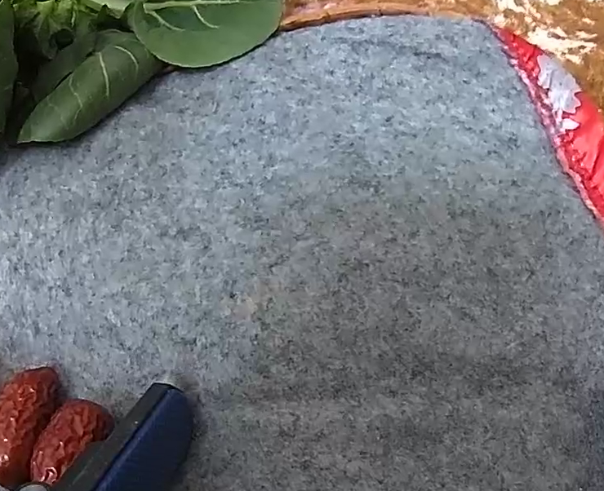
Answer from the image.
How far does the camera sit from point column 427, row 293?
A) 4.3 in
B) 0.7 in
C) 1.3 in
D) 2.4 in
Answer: A) 4.3 in
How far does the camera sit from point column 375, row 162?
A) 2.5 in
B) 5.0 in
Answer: B) 5.0 in
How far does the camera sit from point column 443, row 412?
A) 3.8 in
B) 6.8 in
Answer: A) 3.8 in
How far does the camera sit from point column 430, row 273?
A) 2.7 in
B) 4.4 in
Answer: B) 4.4 in
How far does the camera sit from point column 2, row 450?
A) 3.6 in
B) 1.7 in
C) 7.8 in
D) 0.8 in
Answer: A) 3.6 in
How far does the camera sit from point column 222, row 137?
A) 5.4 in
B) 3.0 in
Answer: A) 5.4 in
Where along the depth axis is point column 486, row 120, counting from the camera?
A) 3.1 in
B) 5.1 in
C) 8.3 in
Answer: B) 5.1 in
